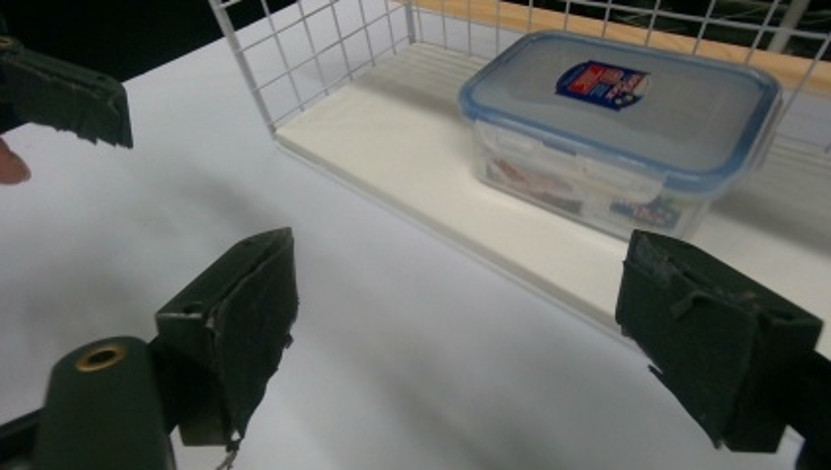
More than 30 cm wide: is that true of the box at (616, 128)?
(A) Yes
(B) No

B

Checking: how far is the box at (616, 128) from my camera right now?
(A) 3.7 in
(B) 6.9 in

B

